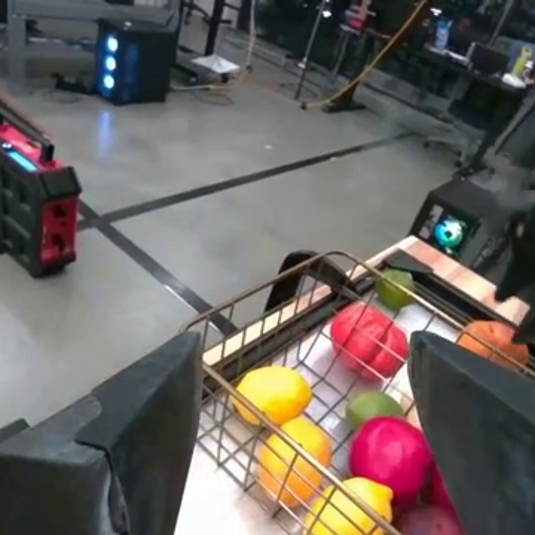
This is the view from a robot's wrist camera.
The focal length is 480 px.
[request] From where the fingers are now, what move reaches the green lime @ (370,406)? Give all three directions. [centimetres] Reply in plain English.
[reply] 9 cm to the right, 21 cm down and 27 cm forward, relative to the hand.
